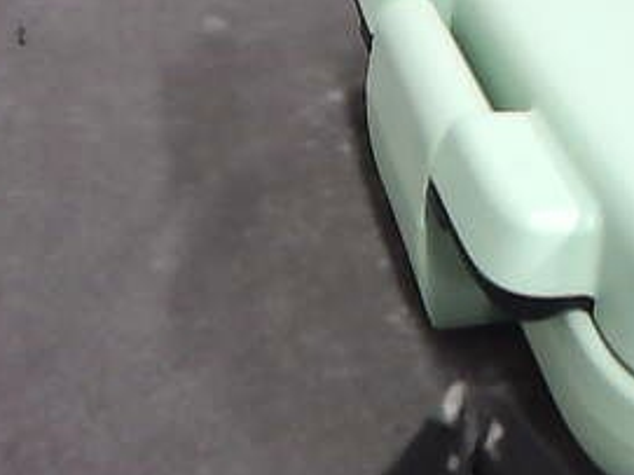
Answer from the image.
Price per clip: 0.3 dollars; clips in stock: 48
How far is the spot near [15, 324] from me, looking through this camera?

312 mm

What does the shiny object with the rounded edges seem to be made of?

Smooth, glossy plastic, it seems

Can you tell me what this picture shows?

A close-up view of part of a smooth, rounded object with a latch-like piece on its side, resting on a dull, slightly marked surface, with something dark and blurry at the bottom edge.

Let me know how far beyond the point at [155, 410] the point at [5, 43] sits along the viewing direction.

153 mm

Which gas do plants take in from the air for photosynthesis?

Carbon dioxide

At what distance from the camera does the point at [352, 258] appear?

341 mm

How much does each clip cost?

Each clip costs 0.3 dollars.

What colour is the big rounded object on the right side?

It is a pale mint green.

